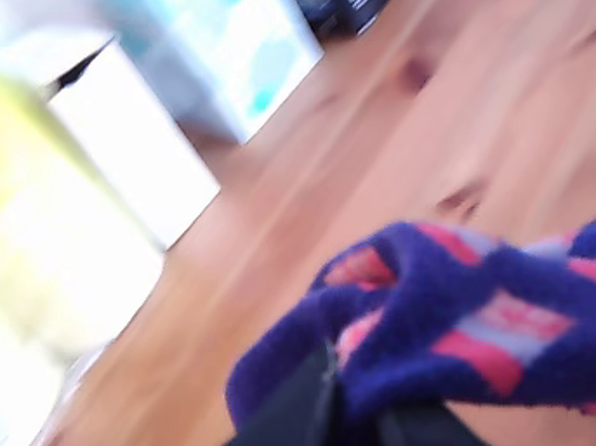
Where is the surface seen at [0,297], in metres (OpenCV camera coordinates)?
(-0.188, 0.047, 0.509)

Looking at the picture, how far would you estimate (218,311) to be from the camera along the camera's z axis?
52.8 cm

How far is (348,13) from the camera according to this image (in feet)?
2.114

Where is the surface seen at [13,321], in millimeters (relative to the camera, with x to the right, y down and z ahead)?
(-185, 64, 524)

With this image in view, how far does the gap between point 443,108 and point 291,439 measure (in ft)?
1.577

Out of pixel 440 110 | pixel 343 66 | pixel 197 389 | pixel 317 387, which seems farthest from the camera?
pixel 343 66

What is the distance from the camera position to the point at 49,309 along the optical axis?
0.532 m

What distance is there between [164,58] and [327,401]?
522 mm

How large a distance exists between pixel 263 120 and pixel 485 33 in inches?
7.42

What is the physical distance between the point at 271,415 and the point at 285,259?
42.7cm

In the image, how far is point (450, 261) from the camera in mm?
122

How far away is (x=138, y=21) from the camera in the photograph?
57.5 cm

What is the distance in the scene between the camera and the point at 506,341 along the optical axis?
4.43 inches

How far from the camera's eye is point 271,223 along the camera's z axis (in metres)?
0.561

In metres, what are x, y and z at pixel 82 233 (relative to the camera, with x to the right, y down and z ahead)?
(-0.143, 0.007, 0.529)

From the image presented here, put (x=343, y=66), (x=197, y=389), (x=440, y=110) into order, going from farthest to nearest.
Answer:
(x=343, y=66) → (x=440, y=110) → (x=197, y=389)

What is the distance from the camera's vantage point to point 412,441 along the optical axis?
9.6 centimetres

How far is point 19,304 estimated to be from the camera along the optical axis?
51.9 centimetres

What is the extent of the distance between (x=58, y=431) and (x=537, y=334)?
0.469 m

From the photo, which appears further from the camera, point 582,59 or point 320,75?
point 320,75

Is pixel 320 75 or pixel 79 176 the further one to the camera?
pixel 320 75

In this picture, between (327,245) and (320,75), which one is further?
(320,75)

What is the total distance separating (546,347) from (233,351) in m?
0.399
